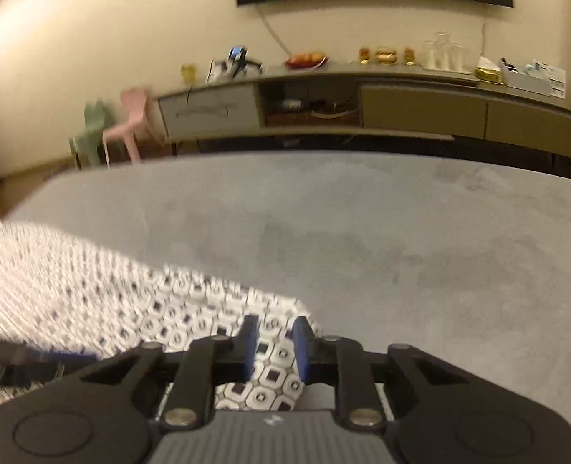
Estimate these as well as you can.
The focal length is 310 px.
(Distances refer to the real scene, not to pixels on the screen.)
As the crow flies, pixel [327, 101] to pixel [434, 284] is 1.5m.
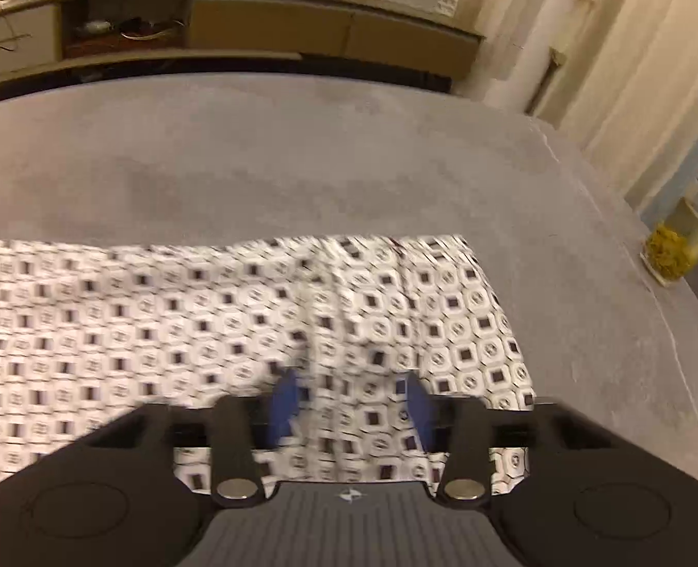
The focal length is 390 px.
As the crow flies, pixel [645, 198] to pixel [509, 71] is 0.8m.
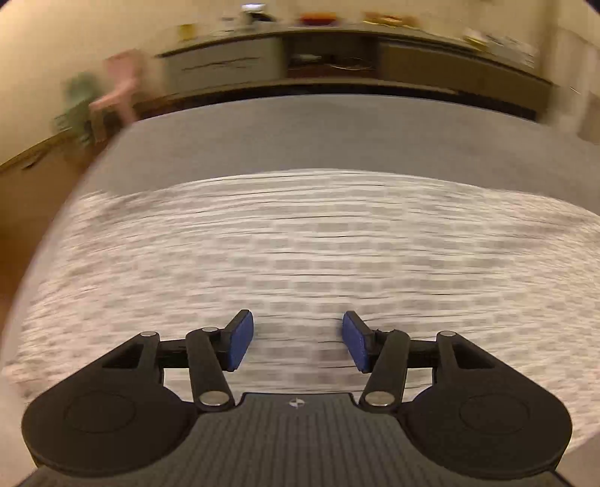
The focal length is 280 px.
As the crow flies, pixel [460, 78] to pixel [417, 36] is 0.3m.
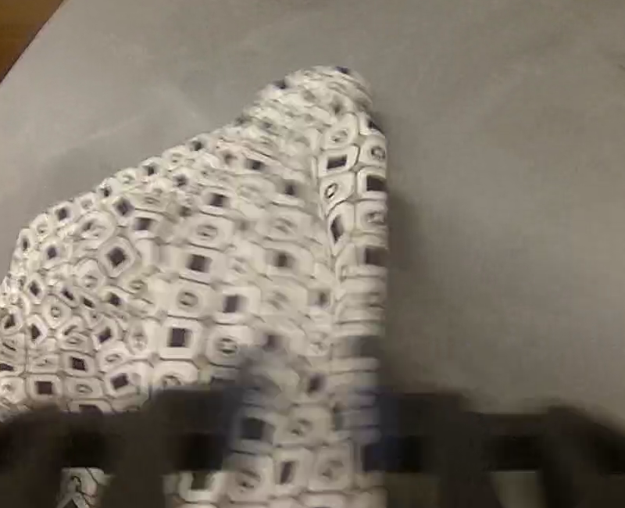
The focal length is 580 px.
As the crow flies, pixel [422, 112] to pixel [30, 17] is 1.7m.
